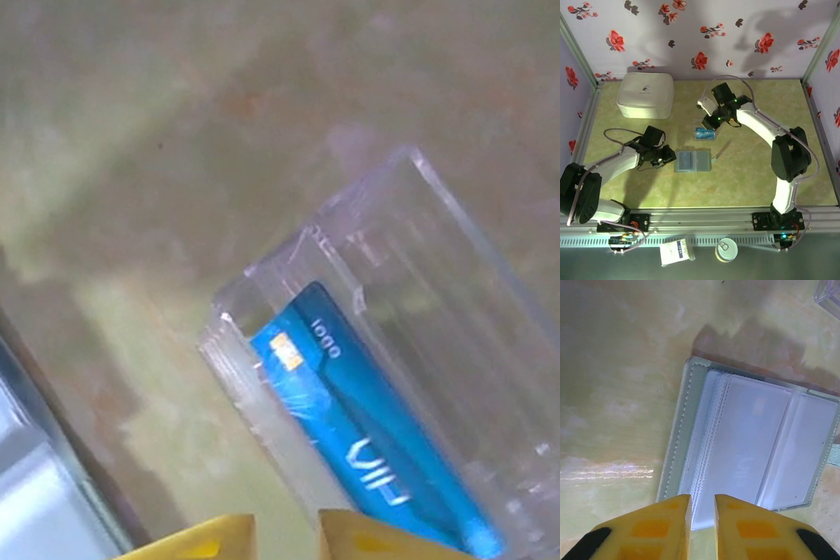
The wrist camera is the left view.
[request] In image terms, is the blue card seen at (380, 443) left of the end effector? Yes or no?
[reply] No
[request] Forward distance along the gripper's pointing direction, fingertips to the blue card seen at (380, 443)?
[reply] 2.9 inches
